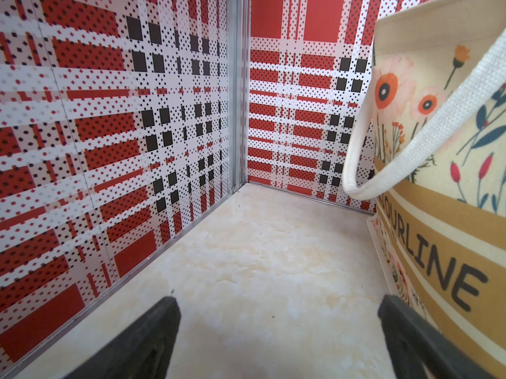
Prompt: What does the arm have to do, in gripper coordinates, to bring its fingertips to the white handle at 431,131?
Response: Right by 4.1 inches, then up by 2.1 inches, then forward by 3.2 inches

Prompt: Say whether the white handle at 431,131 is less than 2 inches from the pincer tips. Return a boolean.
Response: False

